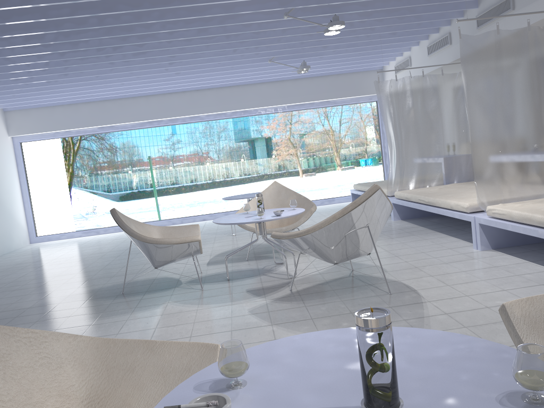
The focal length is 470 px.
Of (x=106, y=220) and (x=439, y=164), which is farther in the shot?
(x=106, y=220)

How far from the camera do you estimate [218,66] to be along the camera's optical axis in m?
6.98

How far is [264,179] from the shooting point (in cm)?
1074

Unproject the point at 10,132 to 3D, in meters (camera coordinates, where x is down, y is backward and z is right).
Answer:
(-1.29, -8.51, -4.72)

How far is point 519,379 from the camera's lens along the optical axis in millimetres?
805

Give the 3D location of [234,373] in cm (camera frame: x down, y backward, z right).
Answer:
(35, -98, -8)

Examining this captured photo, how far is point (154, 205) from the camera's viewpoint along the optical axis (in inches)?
417

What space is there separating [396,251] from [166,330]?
2380 millimetres

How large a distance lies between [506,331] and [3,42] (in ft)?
16.7

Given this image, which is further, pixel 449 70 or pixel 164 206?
pixel 164 206

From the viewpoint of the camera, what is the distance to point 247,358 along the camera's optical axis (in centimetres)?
100

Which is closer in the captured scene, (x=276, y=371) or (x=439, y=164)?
(x=276, y=371)

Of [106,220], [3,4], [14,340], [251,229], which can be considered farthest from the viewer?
[106,220]

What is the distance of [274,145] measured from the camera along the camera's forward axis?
35.1ft

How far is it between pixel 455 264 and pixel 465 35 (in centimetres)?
193

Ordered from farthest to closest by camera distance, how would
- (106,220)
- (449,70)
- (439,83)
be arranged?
(106,220), (449,70), (439,83)

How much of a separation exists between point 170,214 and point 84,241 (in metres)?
2.65

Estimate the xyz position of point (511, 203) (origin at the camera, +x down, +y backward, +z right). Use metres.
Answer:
(-0.01, -3.88, 1.98)

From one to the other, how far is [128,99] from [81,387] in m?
7.91

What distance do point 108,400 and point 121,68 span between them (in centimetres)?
592

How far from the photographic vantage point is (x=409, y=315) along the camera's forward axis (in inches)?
109

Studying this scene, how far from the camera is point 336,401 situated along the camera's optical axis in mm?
893

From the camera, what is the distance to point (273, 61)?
6878 millimetres
